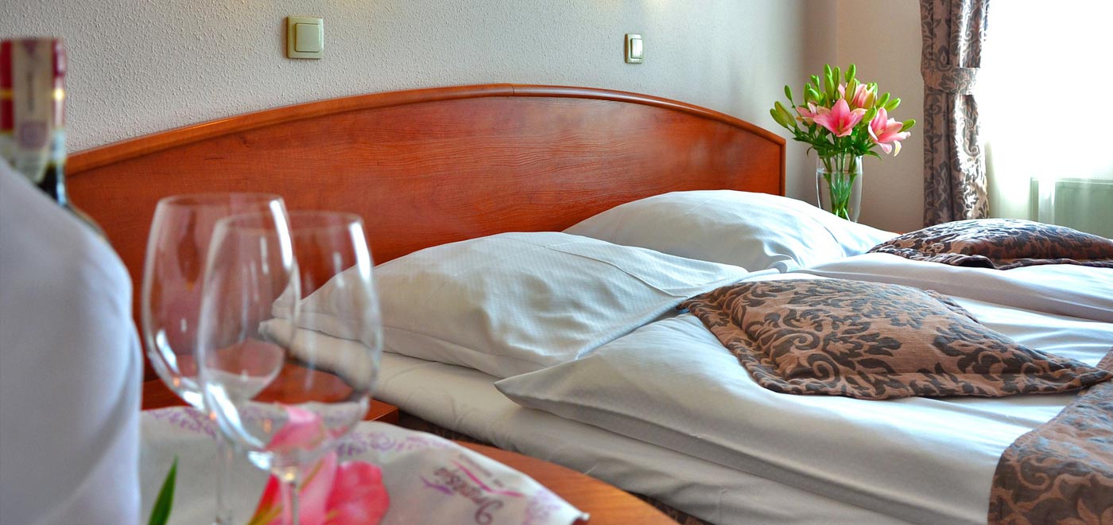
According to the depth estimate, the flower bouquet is 327cm from the camera.
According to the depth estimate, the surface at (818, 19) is 395cm from the camera.
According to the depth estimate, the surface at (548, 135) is 268cm from the camera.
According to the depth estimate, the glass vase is 341cm from the camera.
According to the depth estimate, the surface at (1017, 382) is 178cm from the camera.
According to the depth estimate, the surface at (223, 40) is 209cm from the camera.
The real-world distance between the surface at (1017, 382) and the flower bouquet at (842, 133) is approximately 158cm.
